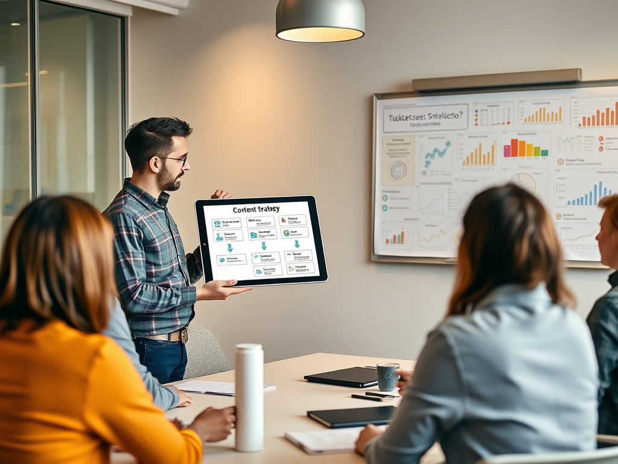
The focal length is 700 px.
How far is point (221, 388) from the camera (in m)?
2.438
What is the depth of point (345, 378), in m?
2.582
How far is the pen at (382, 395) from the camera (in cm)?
231.8
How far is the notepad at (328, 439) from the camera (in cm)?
178.1
